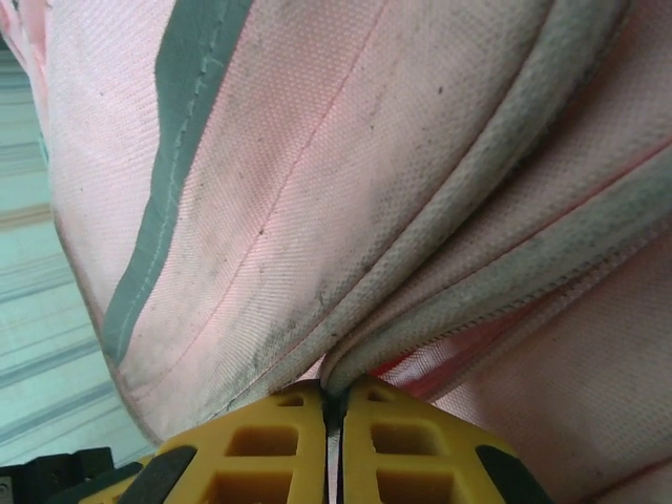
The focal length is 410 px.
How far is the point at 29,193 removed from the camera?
2.090 feet

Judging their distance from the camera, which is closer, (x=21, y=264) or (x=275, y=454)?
(x=275, y=454)

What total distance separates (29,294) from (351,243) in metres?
0.72

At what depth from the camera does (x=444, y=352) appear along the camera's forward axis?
87 millimetres

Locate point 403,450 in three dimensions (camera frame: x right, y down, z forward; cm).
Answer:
(1.2, 3.6, 7.3)

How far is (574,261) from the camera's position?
0.181ft

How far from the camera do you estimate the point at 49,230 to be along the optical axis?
0.65m

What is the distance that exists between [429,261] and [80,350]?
714mm

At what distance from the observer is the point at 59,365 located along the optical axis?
2.004ft

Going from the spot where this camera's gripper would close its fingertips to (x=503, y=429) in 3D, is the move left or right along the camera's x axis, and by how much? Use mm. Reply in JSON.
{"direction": "right", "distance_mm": 36}

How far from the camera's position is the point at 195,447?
6.3cm

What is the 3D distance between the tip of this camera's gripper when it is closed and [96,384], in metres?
0.68

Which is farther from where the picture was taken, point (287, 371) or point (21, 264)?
point (21, 264)

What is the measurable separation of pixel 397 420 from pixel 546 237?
4.0 centimetres

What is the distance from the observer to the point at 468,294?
0.206 feet

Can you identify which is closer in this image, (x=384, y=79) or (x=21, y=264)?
(x=384, y=79)

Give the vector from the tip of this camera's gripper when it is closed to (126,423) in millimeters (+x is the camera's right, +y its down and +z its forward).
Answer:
(-331, 234, 541)

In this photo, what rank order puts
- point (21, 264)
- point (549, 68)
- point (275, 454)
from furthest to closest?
1. point (21, 264)
2. point (275, 454)
3. point (549, 68)

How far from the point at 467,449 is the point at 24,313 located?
2.402 ft

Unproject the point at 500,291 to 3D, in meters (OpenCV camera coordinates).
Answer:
(0.024, 0.006, 0.060)

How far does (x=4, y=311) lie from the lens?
0.59m

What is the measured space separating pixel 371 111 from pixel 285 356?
5.1cm

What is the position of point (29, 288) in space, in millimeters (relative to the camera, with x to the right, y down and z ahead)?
(-467, 57, 615)

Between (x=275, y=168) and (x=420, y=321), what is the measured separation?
4.2 cm

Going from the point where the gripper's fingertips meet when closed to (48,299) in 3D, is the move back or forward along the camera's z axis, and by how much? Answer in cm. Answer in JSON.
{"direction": "forward", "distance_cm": 53.1}

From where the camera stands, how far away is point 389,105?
0.06 metres

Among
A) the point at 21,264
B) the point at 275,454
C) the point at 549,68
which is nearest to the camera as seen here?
the point at 549,68
